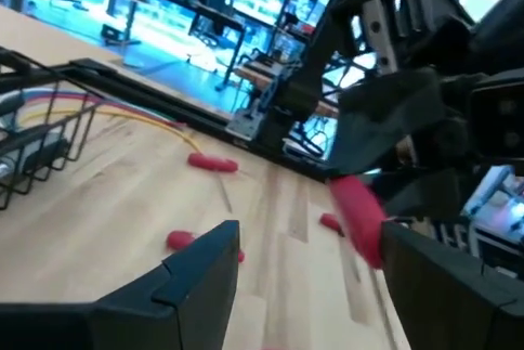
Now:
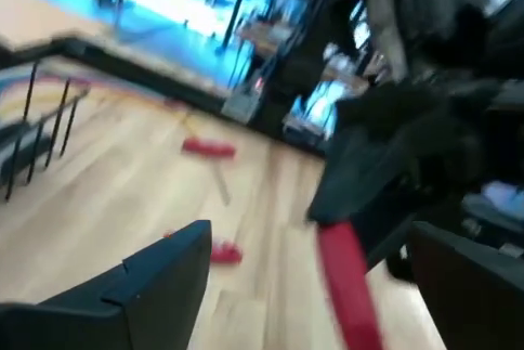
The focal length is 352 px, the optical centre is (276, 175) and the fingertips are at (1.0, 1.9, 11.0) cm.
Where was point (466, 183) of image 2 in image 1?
[457, 157]
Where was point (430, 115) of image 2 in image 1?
[424, 90]
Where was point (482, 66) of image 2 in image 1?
[465, 69]
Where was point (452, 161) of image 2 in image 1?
[443, 137]
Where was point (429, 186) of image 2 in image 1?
[424, 166]
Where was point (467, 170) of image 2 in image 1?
[457, 146]
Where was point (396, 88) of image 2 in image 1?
[393, 74]
